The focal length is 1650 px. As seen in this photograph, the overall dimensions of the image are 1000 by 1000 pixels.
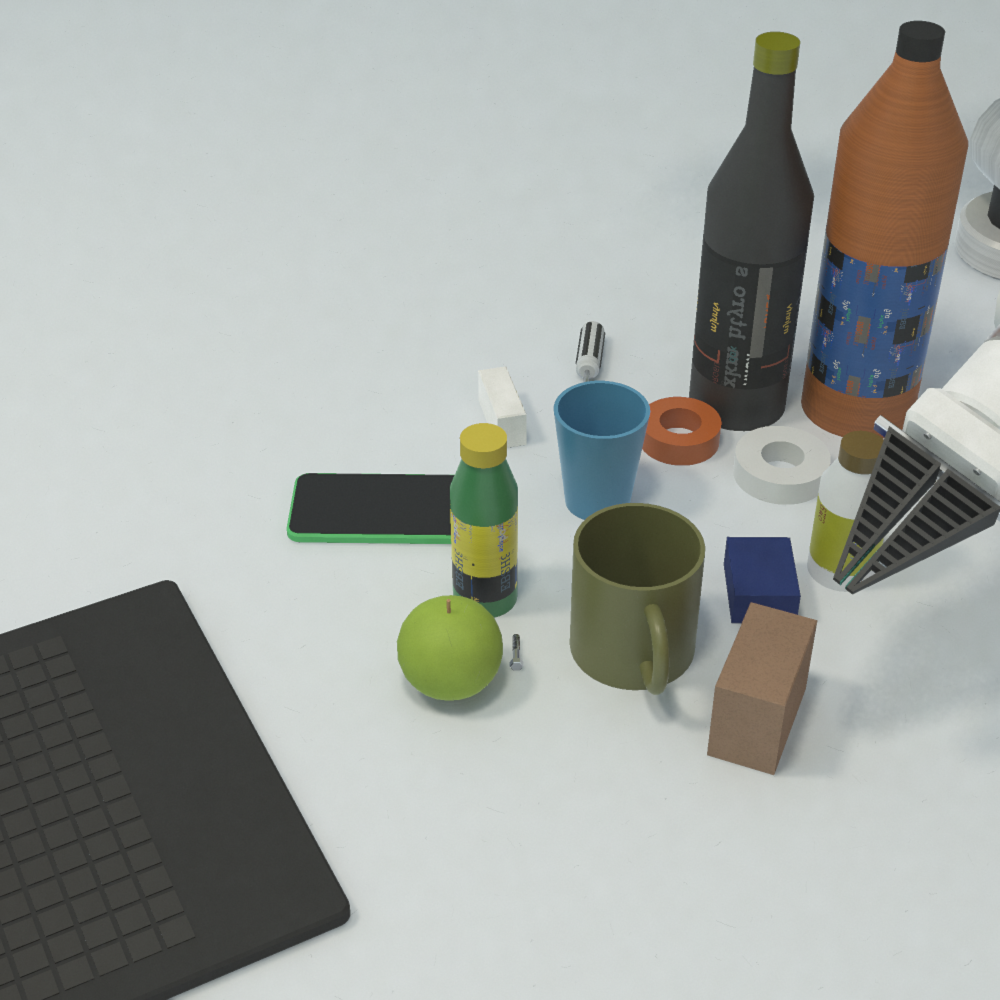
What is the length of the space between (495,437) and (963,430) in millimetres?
288

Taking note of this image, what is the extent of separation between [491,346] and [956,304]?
0.40 metres

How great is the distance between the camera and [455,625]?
1.02 metres

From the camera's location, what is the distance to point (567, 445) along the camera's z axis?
45.10 inches

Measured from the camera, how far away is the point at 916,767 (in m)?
1.01

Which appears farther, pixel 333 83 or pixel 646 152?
pixel 333 83

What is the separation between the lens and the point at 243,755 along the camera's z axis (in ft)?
3.29

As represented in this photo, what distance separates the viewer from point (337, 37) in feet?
5.94

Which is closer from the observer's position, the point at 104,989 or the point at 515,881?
the point at 104,989

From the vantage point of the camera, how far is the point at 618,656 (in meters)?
1.04

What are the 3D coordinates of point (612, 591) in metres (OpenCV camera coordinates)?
(0.069, 0.056, 1.010)

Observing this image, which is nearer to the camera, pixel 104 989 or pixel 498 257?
pixel 104 989

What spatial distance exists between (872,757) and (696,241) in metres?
0.61

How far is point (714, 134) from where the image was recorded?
1.64 m

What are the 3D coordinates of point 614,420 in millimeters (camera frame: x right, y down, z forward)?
(83, -57, 1188)

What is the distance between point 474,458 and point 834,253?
1.095ft

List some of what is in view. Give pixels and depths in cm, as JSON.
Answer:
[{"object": "bottle", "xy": [754, 253], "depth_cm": 116.7}]

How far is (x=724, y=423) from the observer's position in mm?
1267
